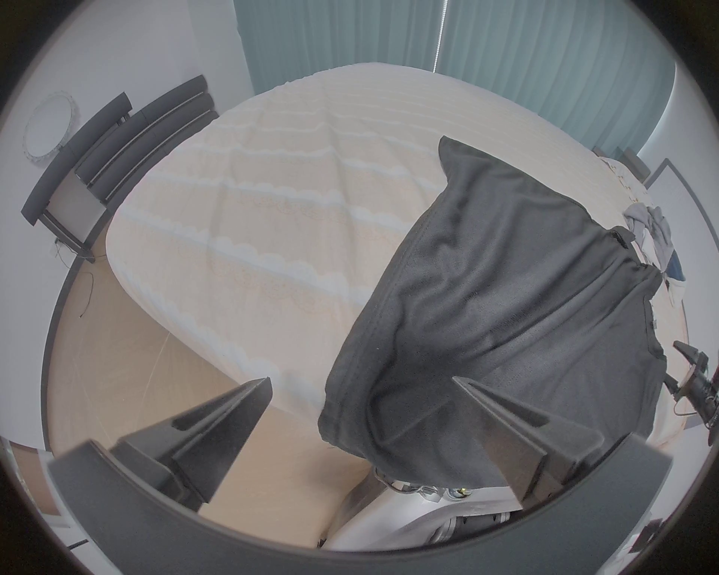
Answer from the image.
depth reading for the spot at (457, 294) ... 141 mm.
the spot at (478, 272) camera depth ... 148 mm.
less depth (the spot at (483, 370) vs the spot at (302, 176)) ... The spot at (483, 370).
